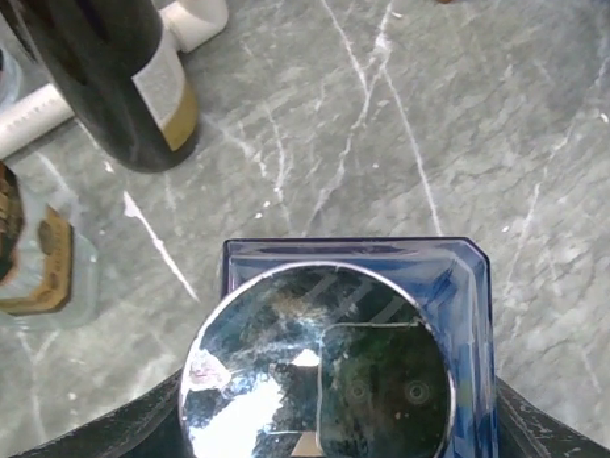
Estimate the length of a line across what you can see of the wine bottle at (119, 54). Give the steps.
True span ≈ 6.9 cm
Endpoints: (61, 90), (163, 28)
Span in the image = sqrt((163 - 61)^2 + (90 - 28)^2) = 119 px
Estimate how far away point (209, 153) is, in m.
0.422
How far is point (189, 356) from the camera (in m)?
0.100
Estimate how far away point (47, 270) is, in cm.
31.9
